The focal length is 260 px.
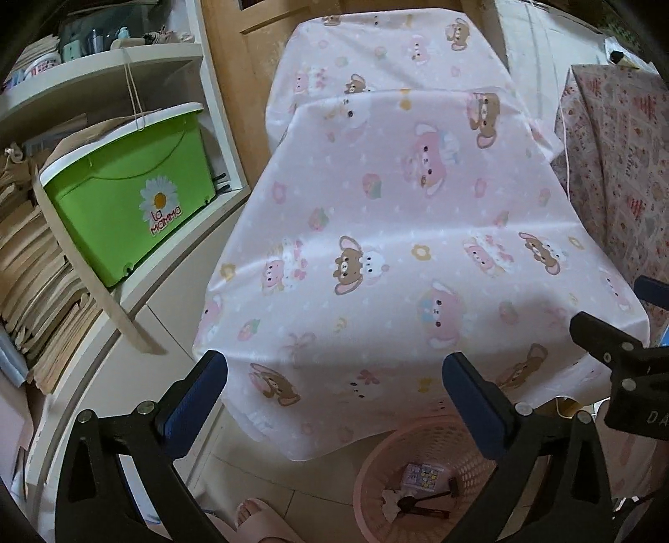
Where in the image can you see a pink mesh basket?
(376, 467)

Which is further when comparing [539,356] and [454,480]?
[454,480]

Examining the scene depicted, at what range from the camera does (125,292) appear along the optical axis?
34.8cm

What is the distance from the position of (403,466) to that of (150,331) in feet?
1.868

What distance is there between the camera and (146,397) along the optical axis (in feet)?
1.164

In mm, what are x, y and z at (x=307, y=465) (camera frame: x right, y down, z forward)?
(-60, 430, 475)

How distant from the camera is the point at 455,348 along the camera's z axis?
19.6cm

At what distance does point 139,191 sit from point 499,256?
61.4 cm

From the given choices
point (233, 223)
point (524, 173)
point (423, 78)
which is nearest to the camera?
point (524, 173)

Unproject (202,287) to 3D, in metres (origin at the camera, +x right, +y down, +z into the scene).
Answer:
(-0.293, 0.021, 0.526)

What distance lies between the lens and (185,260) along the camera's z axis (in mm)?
473

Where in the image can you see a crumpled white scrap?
(391, 501)

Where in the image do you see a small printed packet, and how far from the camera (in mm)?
(422, 476), 396 mm

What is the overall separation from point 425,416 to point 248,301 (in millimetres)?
286

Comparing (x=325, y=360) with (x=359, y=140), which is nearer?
(x=325, y=360)

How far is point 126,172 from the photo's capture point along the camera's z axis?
334 millimetres

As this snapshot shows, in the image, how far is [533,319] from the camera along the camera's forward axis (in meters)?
0.193

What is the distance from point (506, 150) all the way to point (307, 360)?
0.348 meters

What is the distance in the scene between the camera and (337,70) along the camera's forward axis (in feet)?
1.201

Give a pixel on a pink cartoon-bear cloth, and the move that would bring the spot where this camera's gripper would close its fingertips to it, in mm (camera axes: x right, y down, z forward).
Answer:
[401, 217], offset (89, -115, 192)

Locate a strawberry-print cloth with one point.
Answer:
(618, 166)

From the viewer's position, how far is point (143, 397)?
1.138 feet
